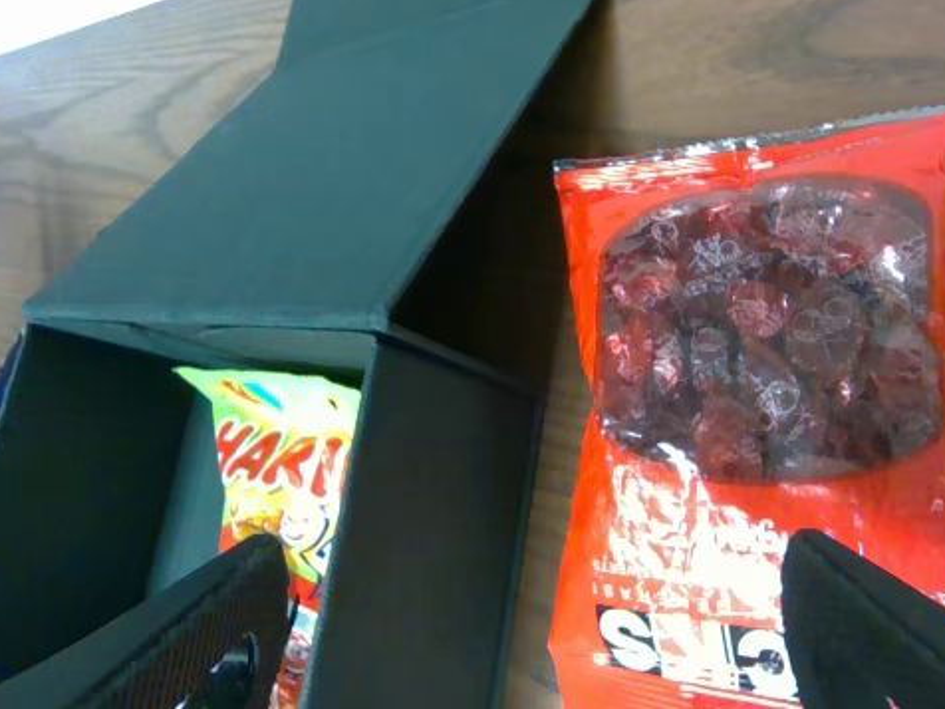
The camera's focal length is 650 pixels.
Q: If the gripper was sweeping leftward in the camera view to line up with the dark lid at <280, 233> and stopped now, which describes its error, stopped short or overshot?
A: stopped short
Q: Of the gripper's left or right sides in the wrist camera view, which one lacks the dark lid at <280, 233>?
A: right
